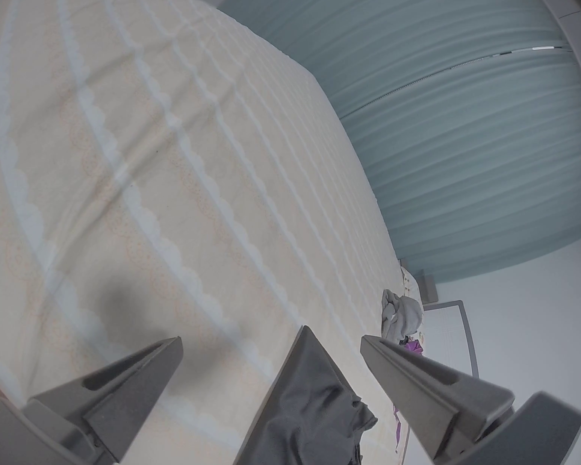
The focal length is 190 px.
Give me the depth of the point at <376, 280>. 625 millimetres.
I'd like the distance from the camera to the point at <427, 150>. 1235 millimetres.
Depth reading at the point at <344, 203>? 545 millimetres.
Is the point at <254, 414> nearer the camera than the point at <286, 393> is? Yes.
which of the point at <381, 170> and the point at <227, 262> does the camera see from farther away The point at <381, 170>.
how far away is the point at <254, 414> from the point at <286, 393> 40 millimetres.
